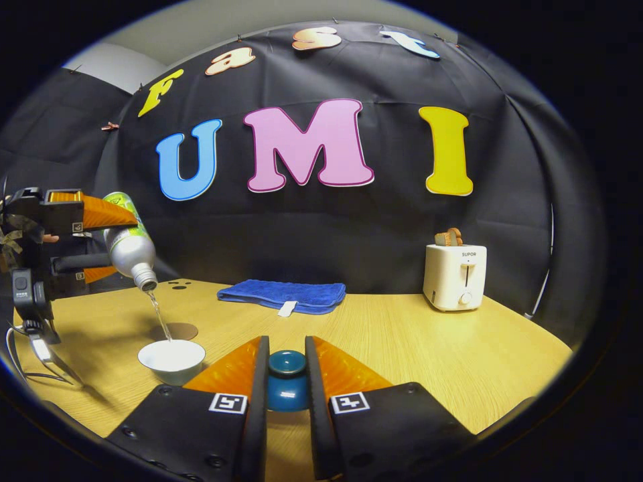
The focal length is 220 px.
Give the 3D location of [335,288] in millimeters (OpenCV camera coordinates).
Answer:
(44, 158, 625)

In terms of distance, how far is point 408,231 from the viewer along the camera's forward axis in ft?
1.88

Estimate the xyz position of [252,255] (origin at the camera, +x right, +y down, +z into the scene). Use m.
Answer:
(-0.237, 0.056, 0.709)

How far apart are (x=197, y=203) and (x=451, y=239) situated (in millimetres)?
837

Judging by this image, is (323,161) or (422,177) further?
(323,161)

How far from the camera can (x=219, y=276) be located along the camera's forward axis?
2.504 feet

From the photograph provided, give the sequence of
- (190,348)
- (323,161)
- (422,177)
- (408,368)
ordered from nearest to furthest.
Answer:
(190,348) < (408,368) < (422,177) < (323,161)

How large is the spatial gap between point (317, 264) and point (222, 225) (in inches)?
14.68

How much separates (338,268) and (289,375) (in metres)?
0.56

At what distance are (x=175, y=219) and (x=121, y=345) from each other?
2.204 feet

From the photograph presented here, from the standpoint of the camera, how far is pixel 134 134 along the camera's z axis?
2.328 ft

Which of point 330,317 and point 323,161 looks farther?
point 323,161

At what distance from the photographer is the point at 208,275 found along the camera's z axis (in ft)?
2.54

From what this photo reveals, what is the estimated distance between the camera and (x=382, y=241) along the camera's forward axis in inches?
23.57

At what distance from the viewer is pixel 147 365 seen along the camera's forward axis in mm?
136

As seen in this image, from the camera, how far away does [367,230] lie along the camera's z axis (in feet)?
1.98

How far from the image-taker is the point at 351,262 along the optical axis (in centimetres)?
63.5

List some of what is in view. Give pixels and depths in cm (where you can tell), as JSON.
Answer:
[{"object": "black cloth wall", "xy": [325, 227], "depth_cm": 63.3}, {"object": "folded blue towel", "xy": [284, 294], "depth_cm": 59.8}, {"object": "glossy lid", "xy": [286, 365], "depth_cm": 10.1}, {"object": "pale wood-grain table", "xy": [459, 348]}, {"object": "white toaster", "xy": [454, 276], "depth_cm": 39.0}]
